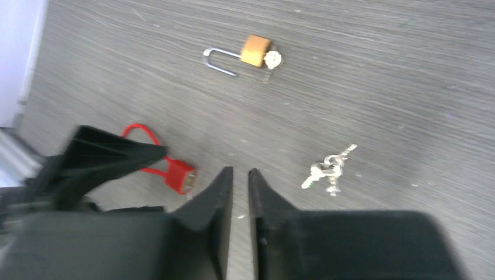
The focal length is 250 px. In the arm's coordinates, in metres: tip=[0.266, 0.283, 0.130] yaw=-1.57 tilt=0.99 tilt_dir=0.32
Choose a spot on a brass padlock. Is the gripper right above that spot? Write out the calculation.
Brass padlock: pixel (258, 45)
Going straight down, the gripper lands at: (292, 164)
Offset right in the image ≈ -0.030 m
Offset up in the image ≈ 0.125 m
Image right, in the arm's axes = (cos(yaw), sin(yaw)) = (cos(-1.57), sin(-1.57)) = (0.001, -1.000)
Image up, in the arm's axes = (-sin(yaw), cos(yaw)) = (1.000, 0.001)
Move = offset right * image right + offset up * image up = -0.030 * (0.001, -1.000) + 0.125 * (1.000, 0.001) = (0.125, 0.030) m
Goal = tip + move = (0.266, 0.283) + (0.125, 0.030) = (0.391, 0.313) m
Length of the move = sqrt(0.125^2 + 0.030^2) = 0.129 m
Lined up (within 0.02 m)? 0.129 >= 0.02, so no
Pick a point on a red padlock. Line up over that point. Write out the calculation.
Red padlock: pixel (179, 176)
Going straight down, the gripper lands at: (292, 164)
Offset right in the image ≈ -0.132 m
Offset up in the image ≈ -0.016 m
Image right, in the arm's axes = (cos(yaw), sin(yaw)) = (cos(-1.57), sin(-1.57)) = (0.001, -1.000)
Image up, in the arm's axes = (-sin(yaw), cos(yaw)) = (1.000, 0.001)
Move = offset right * image right + offset up * image up = -0.132 * (0.001, -1.000) + (-0.016) * (1.000, 0.001) = (-0.016, 0.132) m
Goal = tip + move = (0.266, 0.283) + (-0.016, 0.132) = (0.250, 0.415) m
Length of the move = sqrt((-0.016)^2 + 0.132^2) = 0.133 m
Lined up before moving (within 0.02 m)? 0.133 >= 0.02, so no
